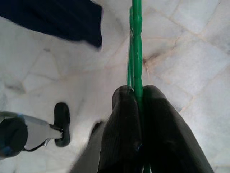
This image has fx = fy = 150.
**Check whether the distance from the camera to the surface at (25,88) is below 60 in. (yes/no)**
Yes.

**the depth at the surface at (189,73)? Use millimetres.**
616

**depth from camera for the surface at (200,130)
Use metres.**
0.607

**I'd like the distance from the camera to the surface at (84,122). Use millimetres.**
645

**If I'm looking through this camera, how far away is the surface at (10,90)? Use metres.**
0.678

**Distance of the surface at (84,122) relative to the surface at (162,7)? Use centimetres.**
62.3

